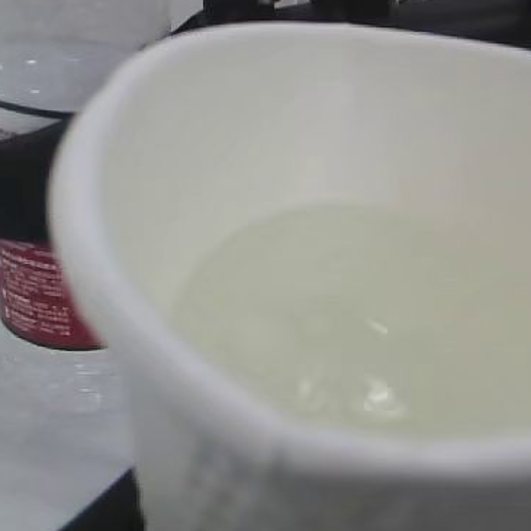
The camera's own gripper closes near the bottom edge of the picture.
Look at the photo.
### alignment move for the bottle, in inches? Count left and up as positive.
[3.4, 2.7]

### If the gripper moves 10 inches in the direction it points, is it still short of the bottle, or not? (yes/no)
No

